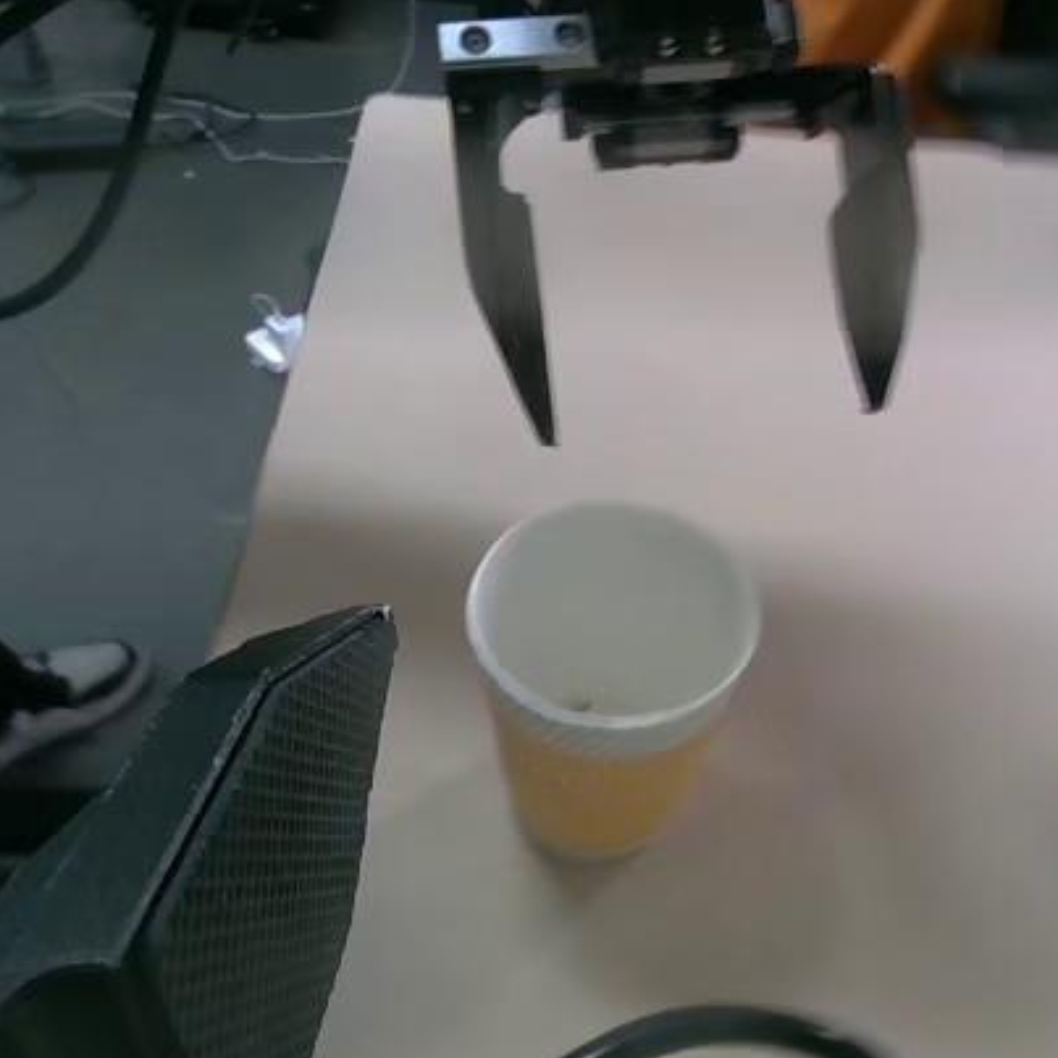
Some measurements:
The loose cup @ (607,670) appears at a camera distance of 12.3 inches.
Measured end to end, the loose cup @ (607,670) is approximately 3.7 inches.
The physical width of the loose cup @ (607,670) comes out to 2.6 inches.
